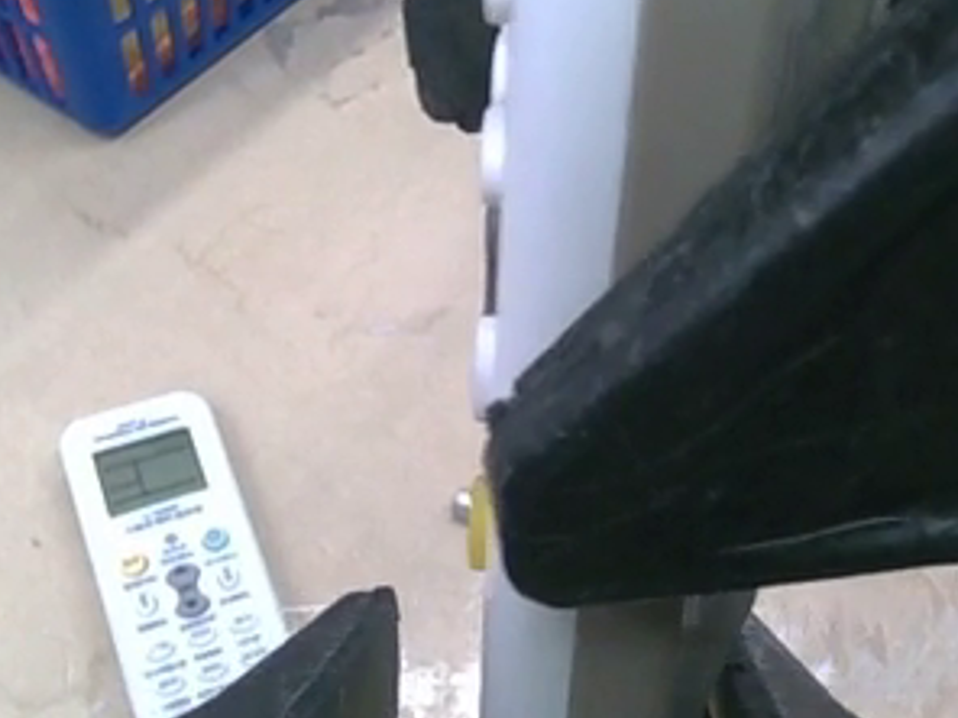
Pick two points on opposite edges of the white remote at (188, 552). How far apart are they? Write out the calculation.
True size ≈ 4.8 cm
Opposite edges: (97, 581), (255, 532)
Apparent size = √((255 - 97)² + (581 - 532)²) = 165 px
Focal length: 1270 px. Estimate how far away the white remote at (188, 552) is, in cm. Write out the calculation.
Depth = focal length × true size / apparent size = 1270 × 4.8 / 165 = 36.9 cm
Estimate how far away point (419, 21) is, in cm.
11.0
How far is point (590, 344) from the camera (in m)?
0.068
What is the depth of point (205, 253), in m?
0.476
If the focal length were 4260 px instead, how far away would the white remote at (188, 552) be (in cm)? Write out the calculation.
Depth = focal length × true size / apparent size = 4260 × 4.8 / 165 = 123.9 cm
